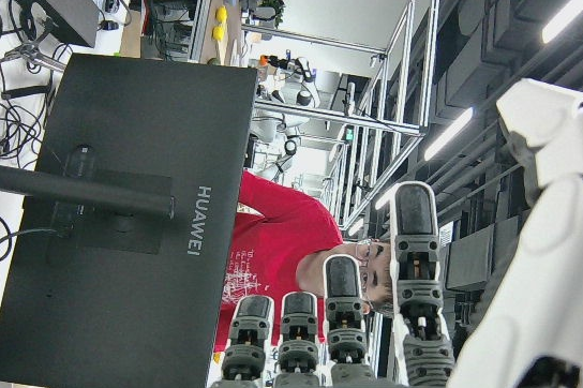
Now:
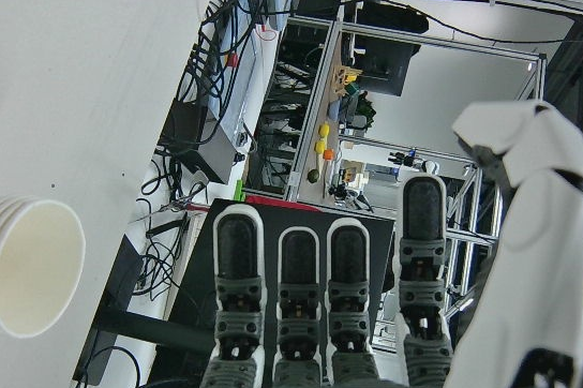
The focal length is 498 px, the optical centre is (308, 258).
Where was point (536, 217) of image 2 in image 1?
moved
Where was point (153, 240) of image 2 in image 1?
[12, 103]
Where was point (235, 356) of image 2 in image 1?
moved
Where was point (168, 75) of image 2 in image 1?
out of view
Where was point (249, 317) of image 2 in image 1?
moved
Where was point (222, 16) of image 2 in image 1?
out of view
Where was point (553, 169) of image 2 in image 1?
moved
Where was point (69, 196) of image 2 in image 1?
out of view
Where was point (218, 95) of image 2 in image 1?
out of view
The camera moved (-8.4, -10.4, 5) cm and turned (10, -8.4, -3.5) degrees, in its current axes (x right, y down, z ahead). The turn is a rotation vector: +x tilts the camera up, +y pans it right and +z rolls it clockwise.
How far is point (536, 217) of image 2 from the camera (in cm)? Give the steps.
In image 1: it moved, so can't triangulate
Estimated depth ≈ 9.3 cm
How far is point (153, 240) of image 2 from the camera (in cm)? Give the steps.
In image 1: (12, 103)
Lens distortion: small
Without the rotation = (12, 103) rotated by (-10, 8.4, 3.5) degrees = (119, 188)
Disparity in y = 188 - 240 = -52 px
Pixels from centre = 188 - 258 = -70 px
Depth = (focal length * move down - pixels from centre * move ahead) / disparity = (498 * (-10.4) - (-70) * 5) / (-52) = (-5179.2 - (-350)) / (-52) = -4829.2 / (-52) = 92.9 cm
